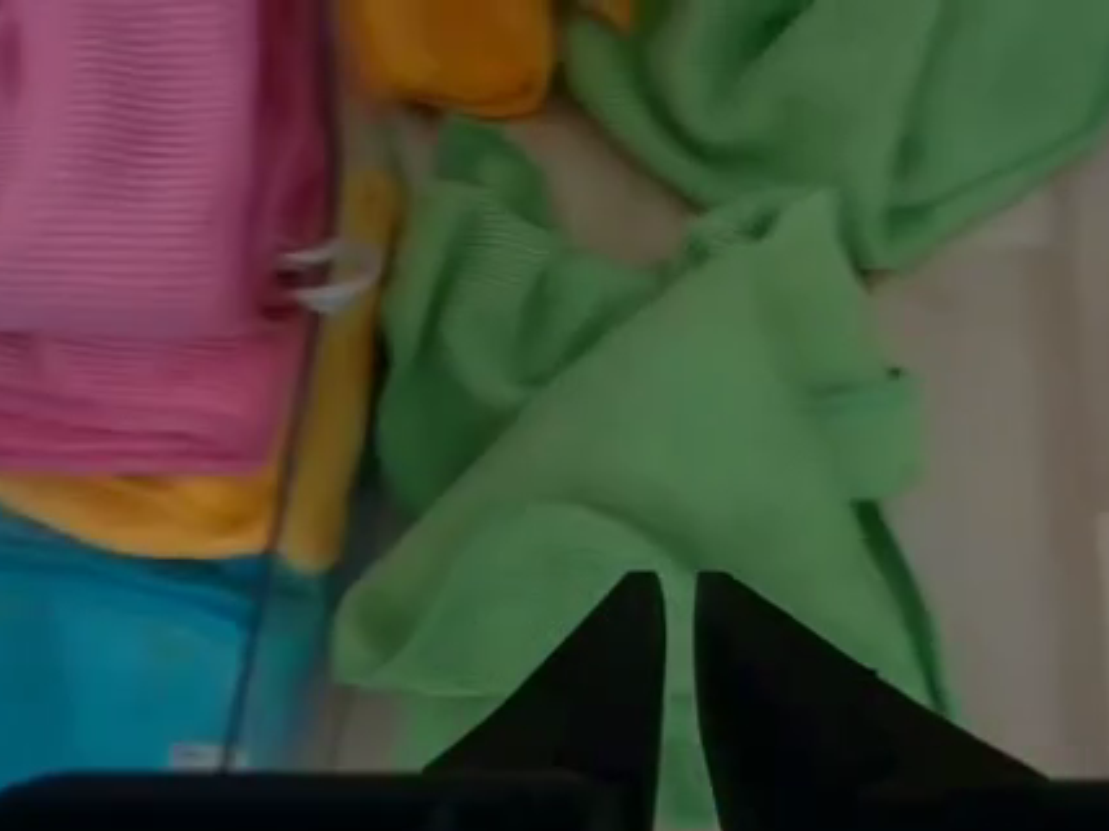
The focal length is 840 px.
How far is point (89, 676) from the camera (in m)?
0.201
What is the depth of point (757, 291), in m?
0.198
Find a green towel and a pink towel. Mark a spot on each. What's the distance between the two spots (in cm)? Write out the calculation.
Green towel: at (915, 104), depth: about 22.2 cm
Pink towel: at (53, 151), depth: about 13.9 cm
Gap in the image plane: about 18.0 cm
Depth gap = 22.2 - 13.9 = 8.3 cm
Total distance = sqrt(gap in the image plane^2 + depth gap^2) = sqrt(18.0^2 + 8.3^2) = 19.8 cm
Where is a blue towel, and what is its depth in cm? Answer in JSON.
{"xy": [19, 656], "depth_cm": 19.6}
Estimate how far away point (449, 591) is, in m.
0.181
